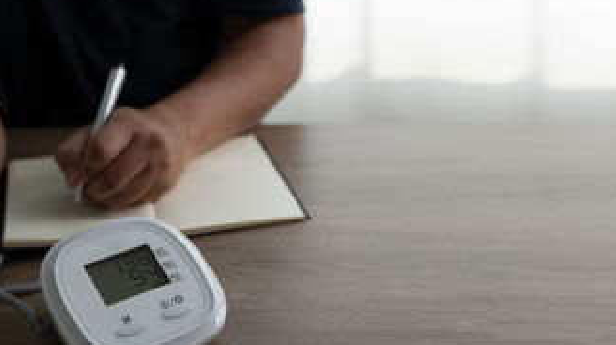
Euclidean distance the beige notebook cover at pixel <187, 207> to the pen at pixel <102, 115>: 0.4 ft
the beige notebook cover at pixel <187, 207> long side: 0.8 ft
the pen at pixel <102, 115> real-world length: 0.4 ft
